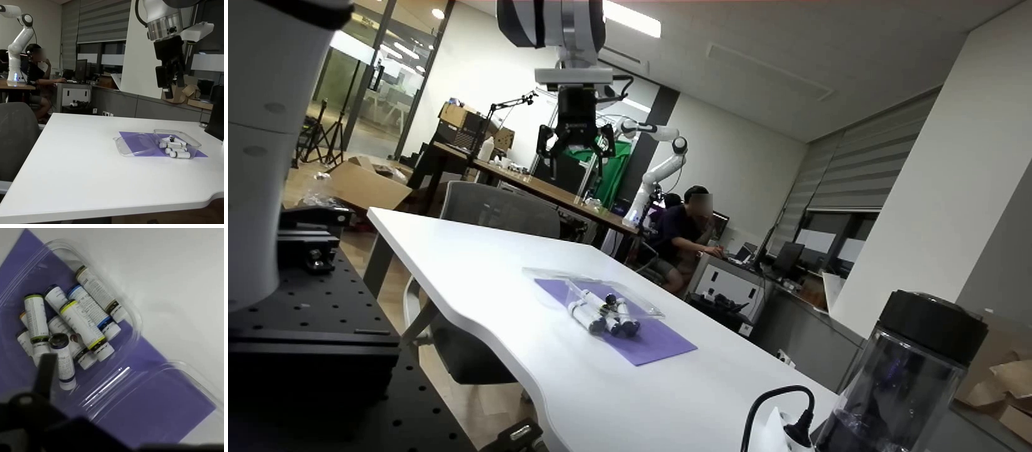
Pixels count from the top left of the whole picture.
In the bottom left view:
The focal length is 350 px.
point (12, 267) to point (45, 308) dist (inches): 3.3
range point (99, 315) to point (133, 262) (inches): 3.0
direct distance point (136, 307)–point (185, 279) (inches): 2.6
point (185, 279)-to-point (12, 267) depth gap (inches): 2.7
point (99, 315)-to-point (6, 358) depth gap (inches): 3.3
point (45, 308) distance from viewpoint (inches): 17.4
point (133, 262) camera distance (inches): 16.5
